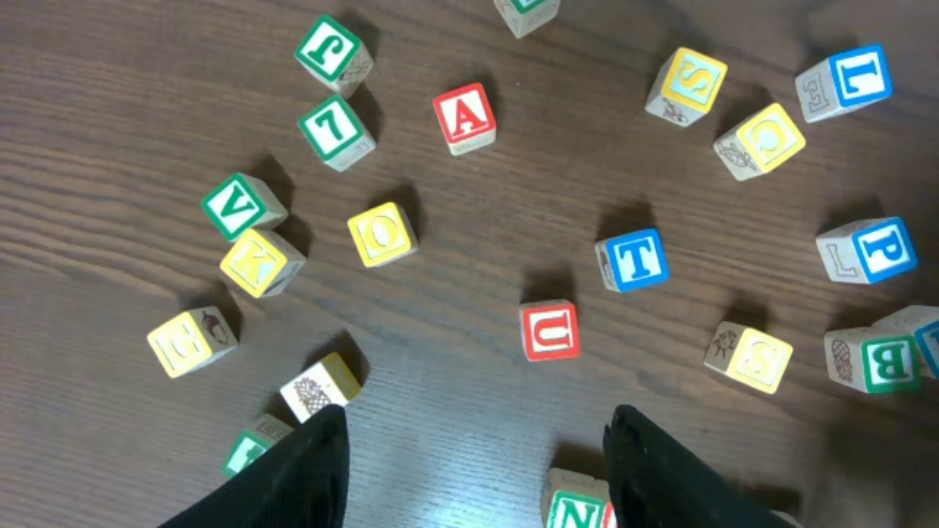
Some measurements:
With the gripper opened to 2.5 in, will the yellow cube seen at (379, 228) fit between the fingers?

Yep

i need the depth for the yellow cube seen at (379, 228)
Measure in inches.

Approx. 10.8 in

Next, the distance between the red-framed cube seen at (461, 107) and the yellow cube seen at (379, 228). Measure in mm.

Approx. 83 mm

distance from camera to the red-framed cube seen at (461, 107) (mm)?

Approx. 271 mm

